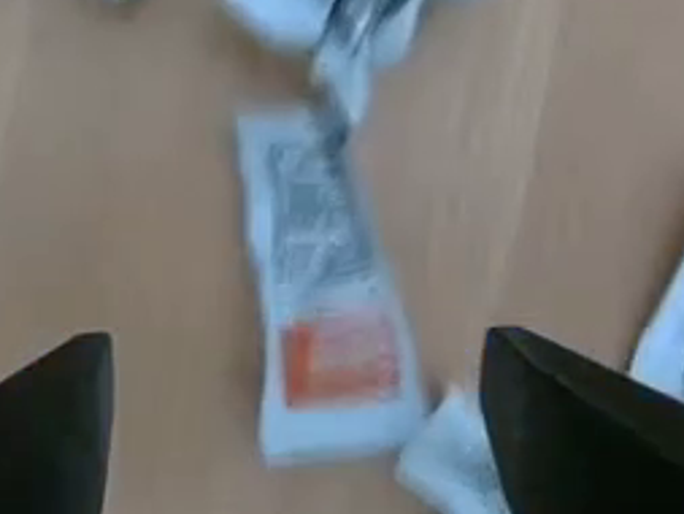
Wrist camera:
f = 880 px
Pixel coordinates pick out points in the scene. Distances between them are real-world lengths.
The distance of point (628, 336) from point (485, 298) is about 28 millimeters.
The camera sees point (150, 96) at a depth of 148 millimeters.
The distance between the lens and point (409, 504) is 163 millimeters.
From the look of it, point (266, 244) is 154 millimeters from the camera.
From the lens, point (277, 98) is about 154 millimeters away.
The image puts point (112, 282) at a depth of 148 millimeters.
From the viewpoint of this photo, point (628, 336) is 172 millimeters away.
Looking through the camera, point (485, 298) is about 165 millimeters away.
